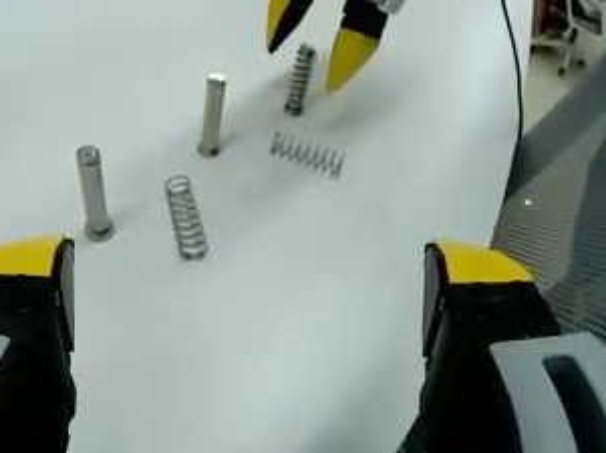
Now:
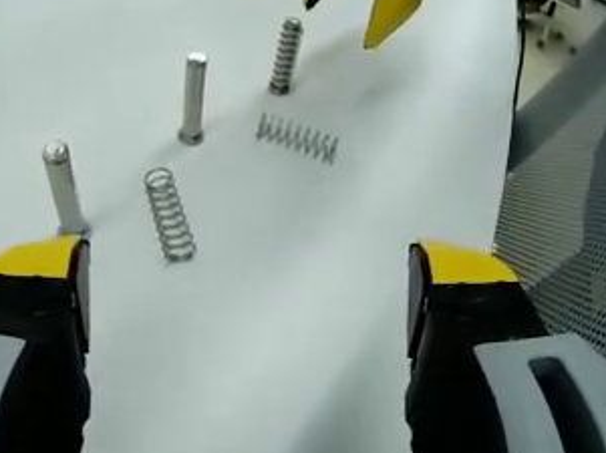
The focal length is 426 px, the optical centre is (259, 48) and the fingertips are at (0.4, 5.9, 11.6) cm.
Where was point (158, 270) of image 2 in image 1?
[173, 268]
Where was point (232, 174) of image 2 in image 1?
[246, 184]
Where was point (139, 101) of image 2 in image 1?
[161, 115]
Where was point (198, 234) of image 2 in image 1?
[211, 237]
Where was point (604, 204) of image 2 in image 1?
[593, 223]
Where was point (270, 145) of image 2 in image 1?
[282, 161]
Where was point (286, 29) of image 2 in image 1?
[301, 54]
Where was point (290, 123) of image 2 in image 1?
[301, 142]
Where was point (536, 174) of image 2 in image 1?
[534, 196]
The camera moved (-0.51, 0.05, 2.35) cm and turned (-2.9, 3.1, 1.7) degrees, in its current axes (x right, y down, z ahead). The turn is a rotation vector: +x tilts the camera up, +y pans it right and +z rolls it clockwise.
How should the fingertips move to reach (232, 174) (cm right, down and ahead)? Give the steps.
Same point in image 1: (246, 184)
Lens distortion: too large to triangulate
Depth by eye ≈ 23.7 cm
Right of the camera ≈ -1.5 cm
Down from the camera ≈ 7.2 cm
Offset = (right, down, depth) - fingertips = (-1.5, 7.2, 23.7) - (0.4, 5.9, 11.6) = (-1.9, 1.3, 12.1) cm
Between the fingers? no
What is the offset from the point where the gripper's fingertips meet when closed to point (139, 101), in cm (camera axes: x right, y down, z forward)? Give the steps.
Same point in image 1: (161, 115)
Lens distortion: small
Without the rotation = (161, 115) rotated by (2.9, -3.1, -1.7) degrees = (139, 97)
Parallax in y = 97 - 101 = -4 px, too small to triangulate
Depth by eye ≈ 28.2 cm
Right of the camera ≈ -8.2 cm
Down from the camera ≈ 3.6 cm
Offset = (right, down, depth) - fingertips = (-8.2, 3.6, 28.2) - (0.4, 5.9, 11.6) = (-8.6, -2.3, 16.6) cm
Between the fingers? no
